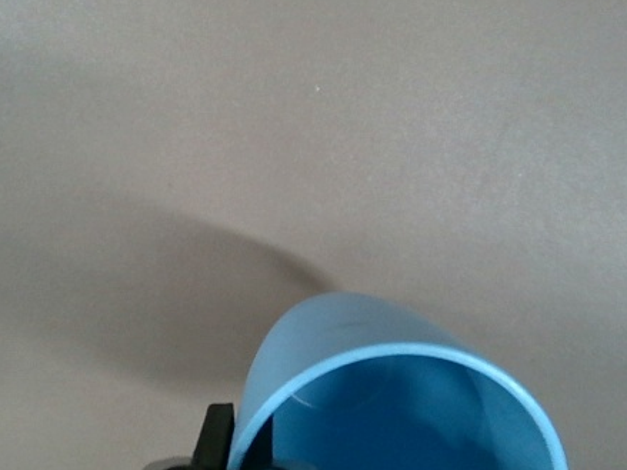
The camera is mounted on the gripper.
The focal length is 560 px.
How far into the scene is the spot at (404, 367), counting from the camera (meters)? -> It's roughly 0.228 meters from the lens.
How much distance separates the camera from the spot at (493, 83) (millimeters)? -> 231 millimeters from the camera.
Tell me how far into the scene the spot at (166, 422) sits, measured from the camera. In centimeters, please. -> Approximately 24.6 centimeters.
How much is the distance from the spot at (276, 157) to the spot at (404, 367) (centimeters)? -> Around 10.1 centimeters.
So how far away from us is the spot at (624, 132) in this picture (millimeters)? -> The spot at (624, 132) sits about 240 millimeters away.
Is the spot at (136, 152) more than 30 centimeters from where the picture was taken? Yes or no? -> no
